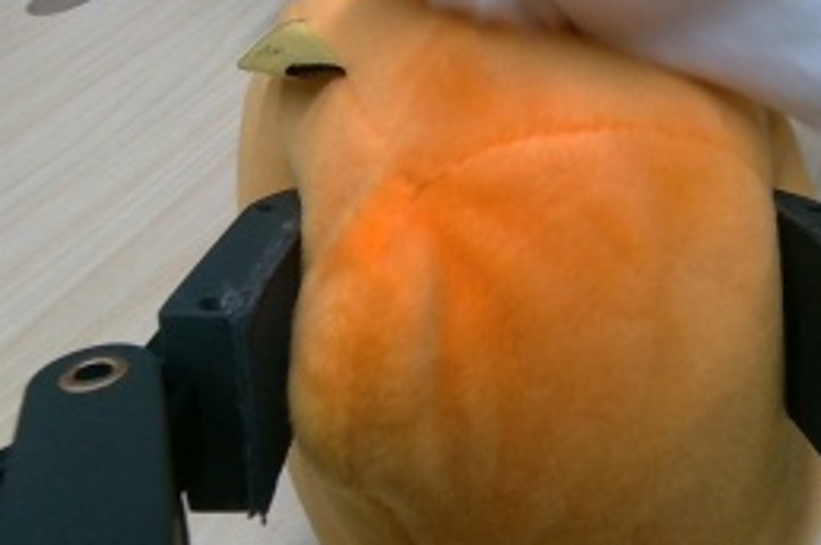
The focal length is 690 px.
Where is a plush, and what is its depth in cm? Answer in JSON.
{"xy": [540, 416], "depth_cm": 7.1}
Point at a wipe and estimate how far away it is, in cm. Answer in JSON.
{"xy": [749, 11], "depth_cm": 7.9}
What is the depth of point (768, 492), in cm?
8.1
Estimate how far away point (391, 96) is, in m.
0.079
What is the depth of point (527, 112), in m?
0.073
